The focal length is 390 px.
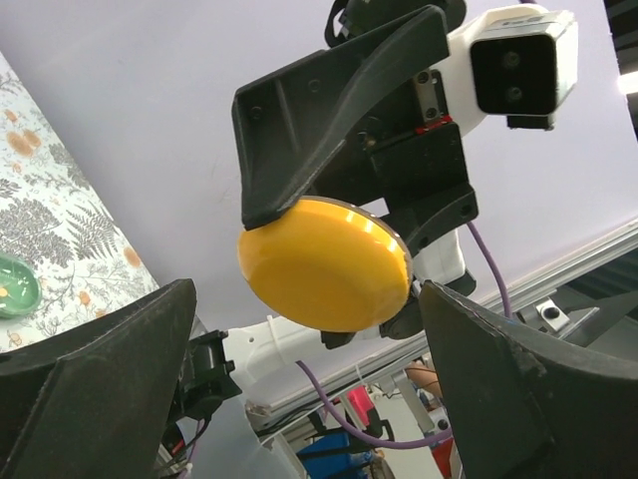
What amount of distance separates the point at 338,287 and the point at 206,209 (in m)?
0.648

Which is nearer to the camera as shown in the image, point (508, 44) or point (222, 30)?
point (508, 44)

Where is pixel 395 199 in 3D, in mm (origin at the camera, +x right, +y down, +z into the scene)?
(50, -26, 231)

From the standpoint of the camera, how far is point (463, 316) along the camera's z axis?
107mm

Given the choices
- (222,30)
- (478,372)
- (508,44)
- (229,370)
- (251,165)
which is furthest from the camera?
(222,30)

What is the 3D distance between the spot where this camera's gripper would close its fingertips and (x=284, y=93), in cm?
8.9

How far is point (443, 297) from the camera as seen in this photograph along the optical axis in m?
0.125

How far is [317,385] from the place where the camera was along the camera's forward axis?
510 mm

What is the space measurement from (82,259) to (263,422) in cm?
49.1

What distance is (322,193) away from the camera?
0.783 feet

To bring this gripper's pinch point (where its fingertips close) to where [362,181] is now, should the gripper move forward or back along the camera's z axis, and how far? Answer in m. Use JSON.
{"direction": "forward", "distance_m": 0.083}

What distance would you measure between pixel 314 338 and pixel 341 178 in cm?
29.1

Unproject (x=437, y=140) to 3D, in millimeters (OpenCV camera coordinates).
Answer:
(68, -56, 211)

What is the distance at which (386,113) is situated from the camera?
8.48 inches

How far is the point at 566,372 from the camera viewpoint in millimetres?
65

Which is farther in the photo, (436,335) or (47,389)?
(436,335)

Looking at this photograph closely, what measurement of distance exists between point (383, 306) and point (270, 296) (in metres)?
0.045

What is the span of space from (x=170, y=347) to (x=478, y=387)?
0.091m

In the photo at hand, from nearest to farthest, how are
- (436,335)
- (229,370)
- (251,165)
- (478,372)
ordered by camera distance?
(478,372) < (436,335) < (251,165) < (229,370)

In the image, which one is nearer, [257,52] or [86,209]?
[86,209]

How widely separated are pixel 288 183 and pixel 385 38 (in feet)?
0.271

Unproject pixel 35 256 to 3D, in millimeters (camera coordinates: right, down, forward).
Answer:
(-344, 17, 482)

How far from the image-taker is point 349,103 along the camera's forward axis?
0.156 meters

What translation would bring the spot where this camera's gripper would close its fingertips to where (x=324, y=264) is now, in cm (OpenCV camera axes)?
(0.6, -1.0, -1.1)

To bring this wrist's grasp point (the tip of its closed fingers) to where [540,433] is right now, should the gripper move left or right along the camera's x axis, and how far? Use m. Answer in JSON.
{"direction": "right", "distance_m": 0.043}

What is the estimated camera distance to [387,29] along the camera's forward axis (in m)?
0.167

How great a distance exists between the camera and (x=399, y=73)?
168 mm
